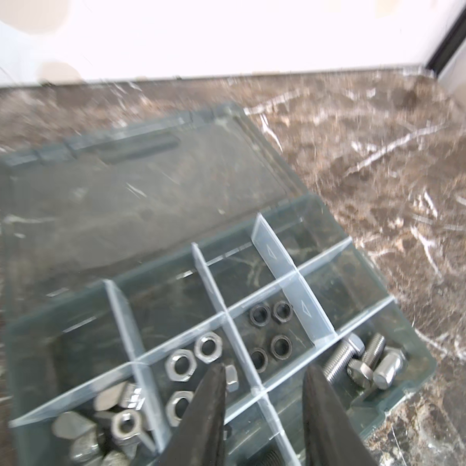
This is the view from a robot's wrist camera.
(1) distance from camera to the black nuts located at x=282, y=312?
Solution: 27.7 cm.
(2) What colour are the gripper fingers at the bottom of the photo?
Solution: The gripper fingers are dark grey or black.
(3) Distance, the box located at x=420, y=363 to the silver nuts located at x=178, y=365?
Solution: 22.2 cm.
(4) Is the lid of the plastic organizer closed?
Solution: No, the lid is open.
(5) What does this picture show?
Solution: An open, clear plastic organizer with metal nuts and bolts in some of its compartments sits on a marbled surface, with two dark gripper fingers at the bottom of the view.
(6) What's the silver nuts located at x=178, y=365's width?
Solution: 2.7 cm.
